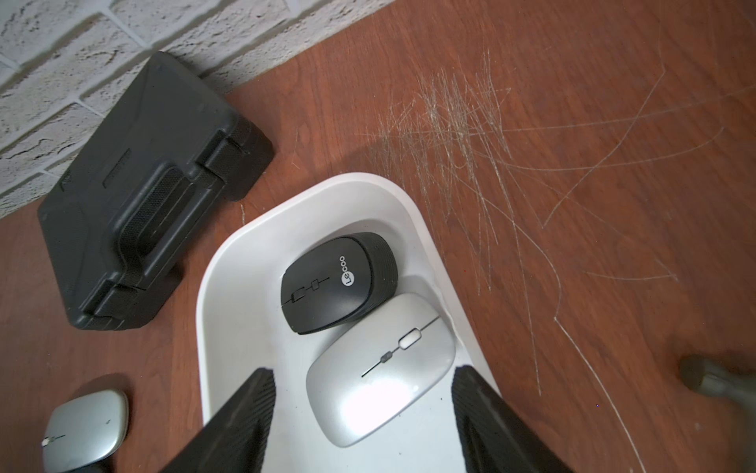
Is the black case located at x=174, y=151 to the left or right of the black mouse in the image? left
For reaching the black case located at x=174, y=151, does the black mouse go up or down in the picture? up
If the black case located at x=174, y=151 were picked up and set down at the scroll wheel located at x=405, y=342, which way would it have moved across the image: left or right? right
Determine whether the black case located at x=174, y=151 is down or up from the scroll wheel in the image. up
